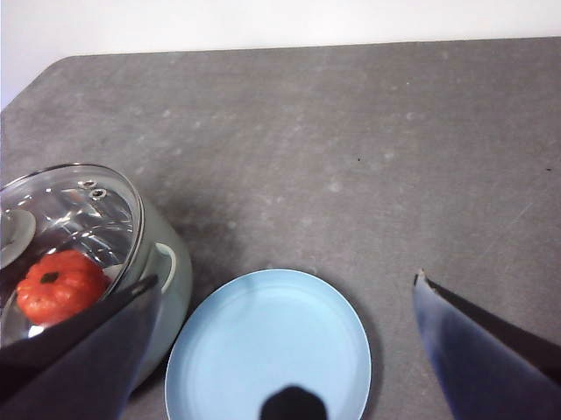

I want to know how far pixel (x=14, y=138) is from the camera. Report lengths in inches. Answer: About 30.1 inches.
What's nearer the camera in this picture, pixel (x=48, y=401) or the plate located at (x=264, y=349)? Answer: The nearer one is pixel (x=48, y=401).
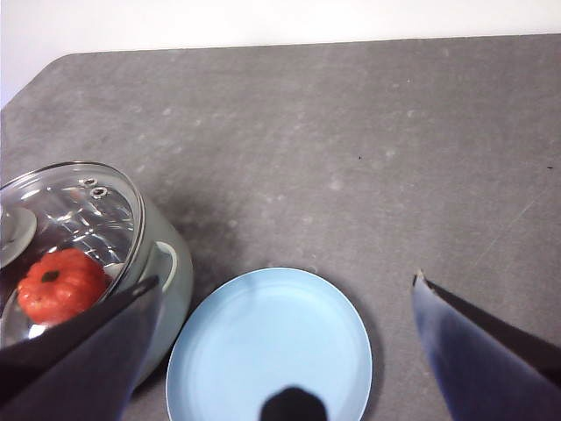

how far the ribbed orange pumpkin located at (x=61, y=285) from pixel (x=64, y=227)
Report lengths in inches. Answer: Roughly 4.2 inches.
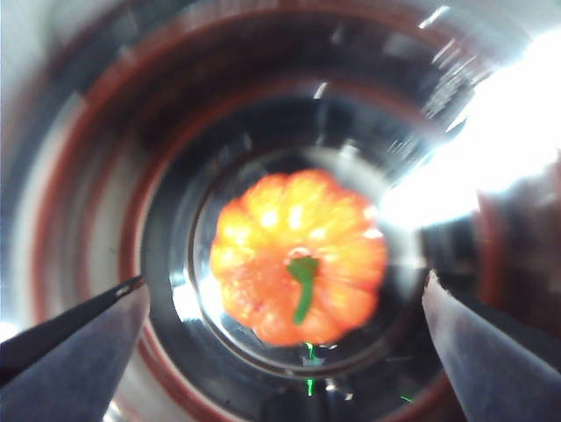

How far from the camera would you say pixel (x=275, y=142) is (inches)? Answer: About 9.2 inches.
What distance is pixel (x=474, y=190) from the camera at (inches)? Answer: The depth is 7.8 inches.
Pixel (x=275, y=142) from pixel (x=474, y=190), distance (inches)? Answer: Around 4.4 inches, point to point.
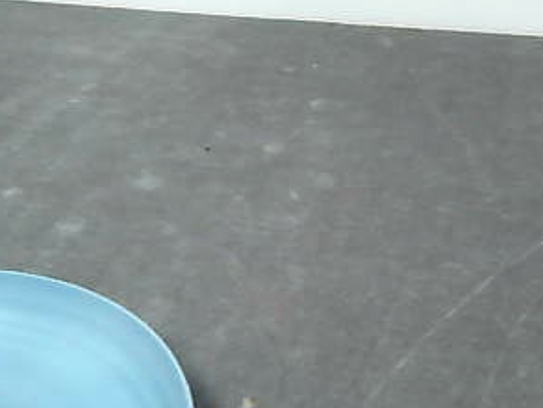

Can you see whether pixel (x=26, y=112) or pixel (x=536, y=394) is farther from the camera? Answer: Probably pixel (x=26, y=112).
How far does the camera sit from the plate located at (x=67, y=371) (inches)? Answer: I'd say 12.5 inches.
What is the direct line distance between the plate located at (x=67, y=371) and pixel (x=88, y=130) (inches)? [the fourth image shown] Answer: They're about 9.8 inches apart.
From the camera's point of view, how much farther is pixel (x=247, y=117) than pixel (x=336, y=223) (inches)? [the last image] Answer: About 4.8 inches.
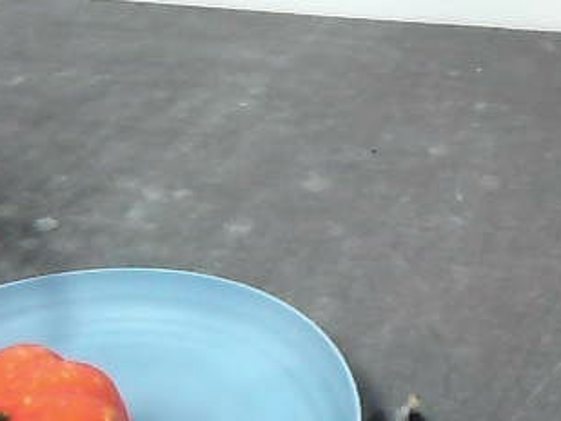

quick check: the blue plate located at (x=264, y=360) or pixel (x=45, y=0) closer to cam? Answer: The blue plate located at (x=264, y=360) is closer.
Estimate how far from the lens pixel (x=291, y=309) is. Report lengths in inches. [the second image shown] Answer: Looks like 16.6 inches.
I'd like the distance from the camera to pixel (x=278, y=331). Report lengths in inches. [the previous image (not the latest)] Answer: The depth is 14.0 inches.
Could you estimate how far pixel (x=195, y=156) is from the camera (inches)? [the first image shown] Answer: It's about 24.4 inches away.
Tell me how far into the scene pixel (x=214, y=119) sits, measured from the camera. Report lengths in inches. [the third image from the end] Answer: 8.6 inches or so.
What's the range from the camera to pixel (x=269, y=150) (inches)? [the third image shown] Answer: The camera is 9.3 inches from pixel (x=269, y=150).
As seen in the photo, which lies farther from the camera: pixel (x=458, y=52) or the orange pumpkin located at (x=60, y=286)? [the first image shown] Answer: Probably pixel (x=458, y=52).
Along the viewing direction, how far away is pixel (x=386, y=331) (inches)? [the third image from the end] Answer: Its depth is about 8.3 inches.
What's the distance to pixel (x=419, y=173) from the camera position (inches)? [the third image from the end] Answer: About 8.5 inches.
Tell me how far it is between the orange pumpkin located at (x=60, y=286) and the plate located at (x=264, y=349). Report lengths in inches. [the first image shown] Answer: Roughly 8.2 inches.
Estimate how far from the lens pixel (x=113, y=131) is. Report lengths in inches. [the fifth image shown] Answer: Its depth is about 22.1 inches.
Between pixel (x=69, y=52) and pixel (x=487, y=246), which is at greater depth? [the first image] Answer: Probably pixel (x=69, y=52).
